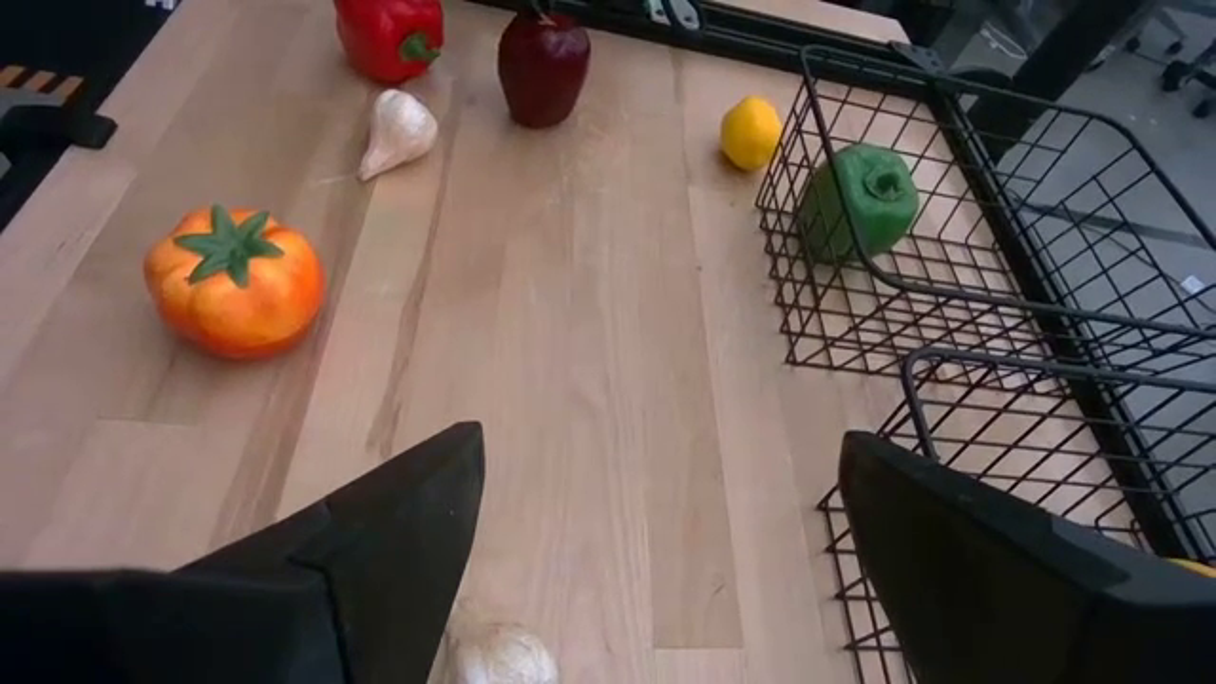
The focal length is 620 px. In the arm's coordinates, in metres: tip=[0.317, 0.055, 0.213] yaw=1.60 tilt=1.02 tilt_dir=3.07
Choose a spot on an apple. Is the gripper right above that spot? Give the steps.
Apple: pixel (542, 44)
Going straight down, the gripper lands at: (553, 671)
Error right in the picture ≈ -0.041 m
Error up in the picture ≈ 0.390 m
Picture right, in the arm's axes = (cos(yaw), sin(yaw)) = (cos(1.60), sin(1.60)) = (-0.029, 1.000)
Picture up, in the arm's axes = (-sin(yaw), cos(yaw)) = (-1.000, -0.029)
Move = error right × picture right + error up × picture up = -0.041 × (-0.029, 1.000) + 0.390 × (-1.000, -0.029) = (-0.389, -0.052) m
Goal = tip + move = (0.317, 0.055) + (-0.389, -0.052) = (-0.072, 0.003) m
Distance to move = √((-0.389)² + (-0.052)²) = 0.392 m
Lined up (within 0.02 m)? 0.392 ≥ 0.02, so no
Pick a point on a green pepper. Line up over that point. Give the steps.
Green pepper: pixel (871, 170)
Going straight down, the gripper lands at: (553, 671)
Error right in the picture ≈ 0.204 m
Error up in the picture ≈ 0.319 m
Picture right, in the arm's axes = (cos(yaw), sin(yaw)) = (cos(1.60), sin(1.60)) = (-0.029, 1.000)
Picture up, in the arm's axes = (-sin(yaw), cos(yaw)) = (-1.000, -0.029)
Move = error right × picture right + error up × picture up = 0.204 × (-0.029, 1.000) + 0.319 × (-1.000, -0.029) = (-0.325, 0.195) m
Goal = tip + move = (0.317, 0.055) + (-0.325, 0.195) = (-0.008, 0.250) m
Distance to move = √((-0.325)² + 0.195²) = 0.379 m
Lined up before the move (within 0.02 m)? 0.379 ≥ 0.02, so no
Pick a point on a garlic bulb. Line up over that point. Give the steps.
Garlic bulb: pixel (403, 122)
Going straight down, the gripper lands at: (553, 671)
Error right in the picture ≈ -0.127 m
Error up in the picture ≈ 0.321 m
Picture right, in the arm's axes = (cos(yaw), sin(yaw)) = (cos(1.60), sin(1.60)) = (-0.029, 1.000)
Picture up, in the arm's axes = (-sin(yaw), cos(yaw)) = (-1.000, -0.029)
Move = error right × picture right + error up × picture up = -0.127 × (-0.029, 1.000) + 0.321 × (-1.000, -0.029) = (-0.317, -0.136) m
Goal = tip + move = (0.317, 0.055) + (-0.317, -0.136) = (0.000, -0.081) m
Distance to move = √((-0.317)² + (-0.136)²) = 0.345 m
Lined up before the move (within 0.02 m)? 0.345 ≥ 0.02, so no
